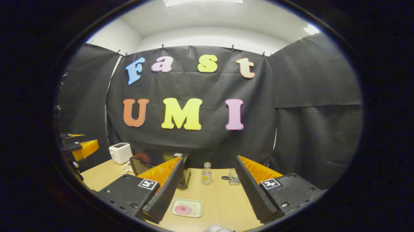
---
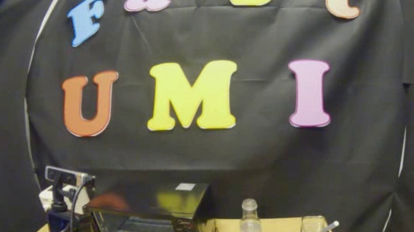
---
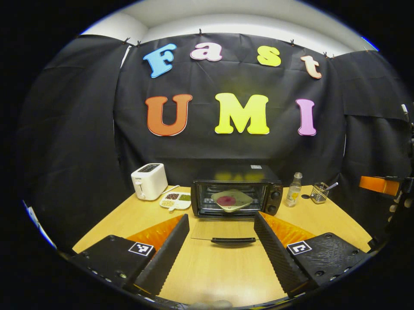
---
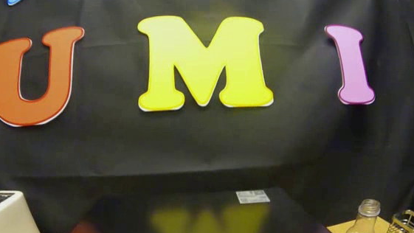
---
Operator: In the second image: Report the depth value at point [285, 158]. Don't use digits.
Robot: Eighty-three centimetres.
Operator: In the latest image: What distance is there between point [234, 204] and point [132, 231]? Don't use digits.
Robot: Fifteen centimetres.
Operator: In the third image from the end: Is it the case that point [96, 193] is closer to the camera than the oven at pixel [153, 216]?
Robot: No.
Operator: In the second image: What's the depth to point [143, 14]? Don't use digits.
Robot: Ninety-five centimetres.
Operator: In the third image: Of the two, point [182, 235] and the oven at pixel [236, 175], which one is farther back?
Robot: The oven at pixel [236, 175].
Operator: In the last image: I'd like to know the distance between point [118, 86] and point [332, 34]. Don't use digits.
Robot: Sixty-three centimetres.
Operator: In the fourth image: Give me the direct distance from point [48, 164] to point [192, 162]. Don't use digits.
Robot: Thirty-six centimetres.
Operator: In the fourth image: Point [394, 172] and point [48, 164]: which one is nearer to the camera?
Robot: Point [48, 164].
